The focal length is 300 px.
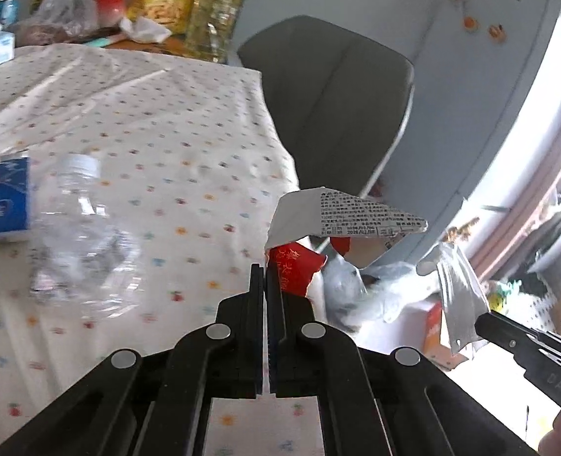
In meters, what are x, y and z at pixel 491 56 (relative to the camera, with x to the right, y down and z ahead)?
(0.694, -0.516, 0.677)

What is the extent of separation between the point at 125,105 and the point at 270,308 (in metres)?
0.335

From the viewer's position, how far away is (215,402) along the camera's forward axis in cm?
13.8

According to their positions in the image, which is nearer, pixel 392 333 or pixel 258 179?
pixel 258 179

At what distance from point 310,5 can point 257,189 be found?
0.897 meters

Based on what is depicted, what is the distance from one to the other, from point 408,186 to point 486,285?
86.7 centimetres

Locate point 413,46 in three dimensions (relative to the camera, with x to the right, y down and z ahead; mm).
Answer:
(543, -700, 958)

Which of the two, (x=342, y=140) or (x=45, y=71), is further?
(x=342, y=140)

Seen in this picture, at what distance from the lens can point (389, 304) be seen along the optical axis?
0.941m

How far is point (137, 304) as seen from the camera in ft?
0.528

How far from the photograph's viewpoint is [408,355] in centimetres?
7.1

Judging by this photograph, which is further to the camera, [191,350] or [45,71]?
[45,71]

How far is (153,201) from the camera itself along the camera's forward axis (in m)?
0.223

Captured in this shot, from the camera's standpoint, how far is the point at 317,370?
73 mm

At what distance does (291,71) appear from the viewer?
0.695 m

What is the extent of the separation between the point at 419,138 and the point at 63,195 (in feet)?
3.794

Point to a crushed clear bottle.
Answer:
(79, 235)

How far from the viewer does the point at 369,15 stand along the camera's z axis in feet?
2.826
